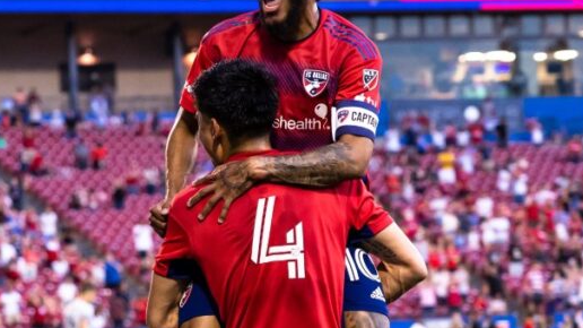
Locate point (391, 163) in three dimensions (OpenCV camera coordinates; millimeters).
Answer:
(3075, -15, 53062)

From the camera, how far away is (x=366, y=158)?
6898mm

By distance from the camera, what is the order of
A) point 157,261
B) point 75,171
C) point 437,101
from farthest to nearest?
point 437,101, point 75,171, point 157,261

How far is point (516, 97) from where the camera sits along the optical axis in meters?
63.0

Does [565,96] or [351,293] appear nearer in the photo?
[351,293]

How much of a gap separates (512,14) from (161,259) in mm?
58526

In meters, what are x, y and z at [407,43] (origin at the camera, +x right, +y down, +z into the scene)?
(4.18, -4.35, 62.47)

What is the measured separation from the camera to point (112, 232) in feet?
154

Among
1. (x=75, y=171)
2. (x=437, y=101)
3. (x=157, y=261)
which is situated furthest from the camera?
(x=437, y=101)

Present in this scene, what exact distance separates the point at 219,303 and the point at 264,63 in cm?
115

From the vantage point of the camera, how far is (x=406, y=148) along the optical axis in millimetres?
54639

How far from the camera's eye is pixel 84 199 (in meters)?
48.4

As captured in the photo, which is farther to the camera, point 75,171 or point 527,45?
point 527,45

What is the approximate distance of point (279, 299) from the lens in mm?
6333

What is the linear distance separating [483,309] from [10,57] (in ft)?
76.7

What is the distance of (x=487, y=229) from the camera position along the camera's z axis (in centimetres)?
4928

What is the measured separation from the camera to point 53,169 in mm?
50473

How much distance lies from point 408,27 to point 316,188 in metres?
56.2

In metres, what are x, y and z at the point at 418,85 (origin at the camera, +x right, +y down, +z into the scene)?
(4.57, -2.82, 62.14)

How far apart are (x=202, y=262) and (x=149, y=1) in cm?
5146

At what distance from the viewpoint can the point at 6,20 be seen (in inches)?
2335

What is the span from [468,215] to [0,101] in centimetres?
1827

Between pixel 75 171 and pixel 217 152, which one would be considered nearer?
pixel 217 152
